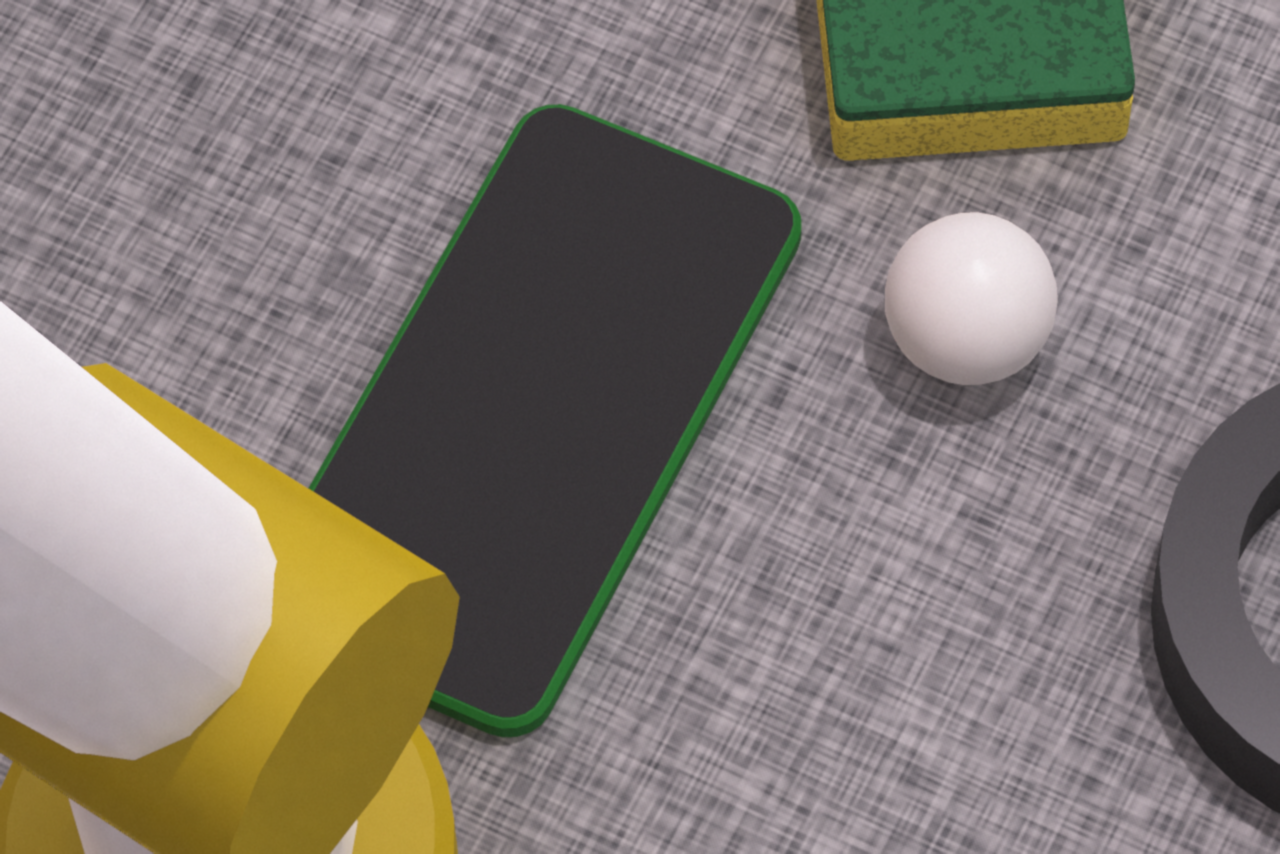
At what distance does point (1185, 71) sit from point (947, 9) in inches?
2.50

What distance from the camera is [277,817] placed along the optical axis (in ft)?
3.029

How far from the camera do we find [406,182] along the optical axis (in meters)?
1.151

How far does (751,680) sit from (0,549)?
0.346 meters

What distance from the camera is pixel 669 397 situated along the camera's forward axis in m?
1.114

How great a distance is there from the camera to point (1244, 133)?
1.154 m

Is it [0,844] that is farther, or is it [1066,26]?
[1066,26]

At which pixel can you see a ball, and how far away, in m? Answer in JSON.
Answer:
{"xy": [970, 298], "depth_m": 1.091}

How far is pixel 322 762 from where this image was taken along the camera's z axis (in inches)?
36.60

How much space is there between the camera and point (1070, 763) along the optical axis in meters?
1.079

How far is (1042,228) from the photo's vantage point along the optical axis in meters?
1.143

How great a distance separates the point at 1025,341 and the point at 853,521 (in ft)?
0.188

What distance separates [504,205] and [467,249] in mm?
15

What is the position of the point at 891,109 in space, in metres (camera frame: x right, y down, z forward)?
(0.059, -0.075, 1.131)

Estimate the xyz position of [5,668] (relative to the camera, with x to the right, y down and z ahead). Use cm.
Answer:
(-10.9, 4.1, 82.4)

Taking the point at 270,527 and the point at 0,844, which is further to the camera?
the point at 0,844

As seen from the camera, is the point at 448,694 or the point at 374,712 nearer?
the point at 374,712

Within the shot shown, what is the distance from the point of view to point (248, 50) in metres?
1.169
